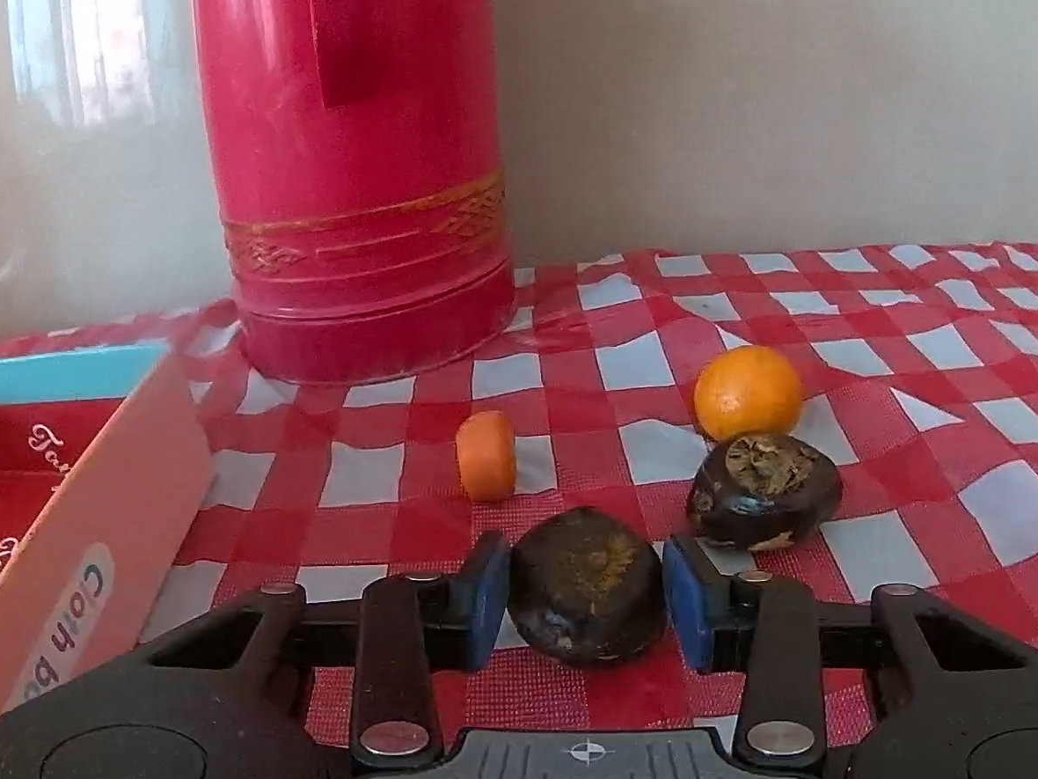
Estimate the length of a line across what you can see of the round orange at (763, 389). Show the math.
Actual size ≈ 4.1 cm
Opposite edges: (692, 398), (803, 385)
Apparent size = √((803 − 692)² + (398 − 385)²) = 112 px
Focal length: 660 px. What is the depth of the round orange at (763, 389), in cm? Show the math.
Depth = focal length × actual size / apparent size = 660 × 4.1 / 112 = 24.2 cm
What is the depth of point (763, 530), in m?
0.183
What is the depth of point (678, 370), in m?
0.284
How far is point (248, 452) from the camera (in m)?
0.242
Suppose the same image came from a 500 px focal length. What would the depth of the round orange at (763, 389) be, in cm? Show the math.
Depth = focal length × actual size / apparent size = 500 × 4.1 / 112 = 18.3 cm
